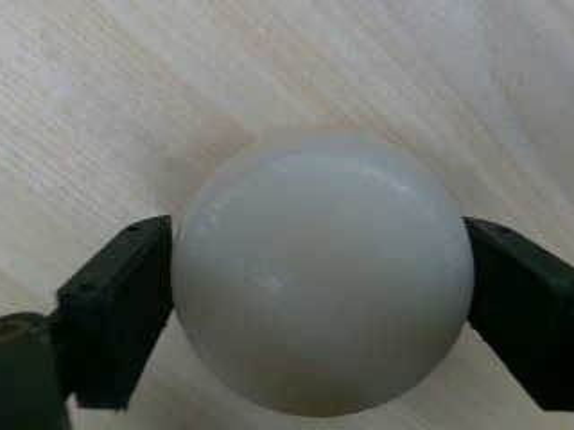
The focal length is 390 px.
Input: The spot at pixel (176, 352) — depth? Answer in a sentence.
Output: The depth of the spot at pixel (176, 352) is 12.6 centimetres.
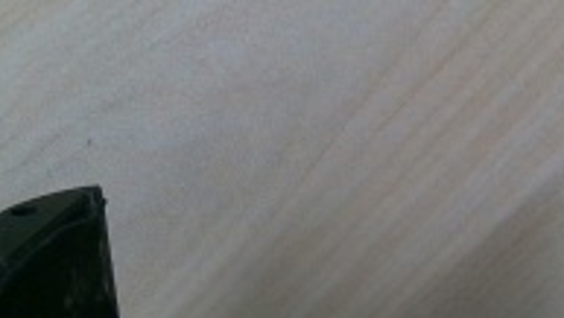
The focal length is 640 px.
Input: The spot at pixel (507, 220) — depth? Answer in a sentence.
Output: The depth of the spot at pixel (507, 220) is 12.2 centimetres.
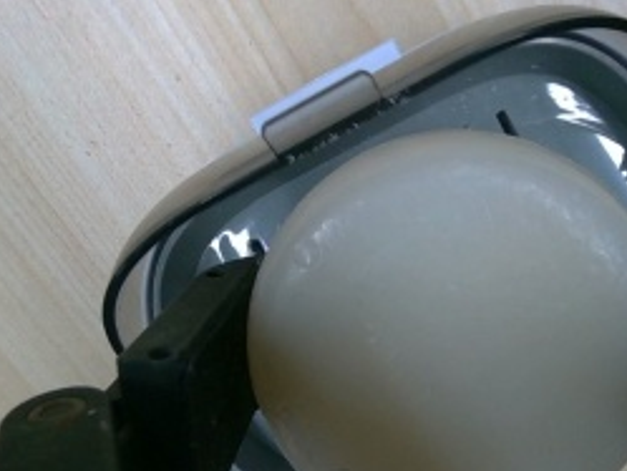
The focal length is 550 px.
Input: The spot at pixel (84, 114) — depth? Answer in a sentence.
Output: The depth of the spot at pixel (84, 114) is 16.1 centimetres.
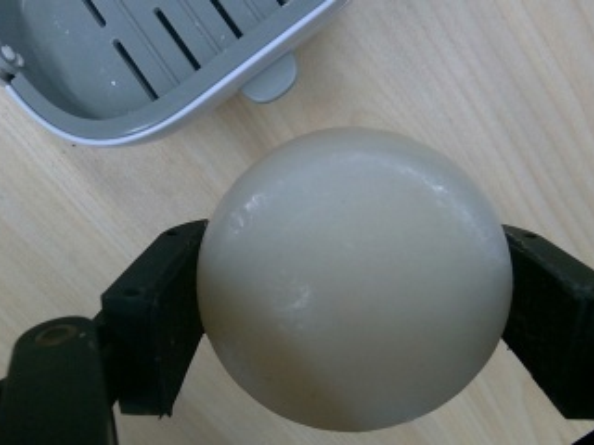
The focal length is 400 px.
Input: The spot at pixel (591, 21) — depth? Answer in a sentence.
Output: The depth of the spot at pixel (591, 21) is 17.0 centimetres.
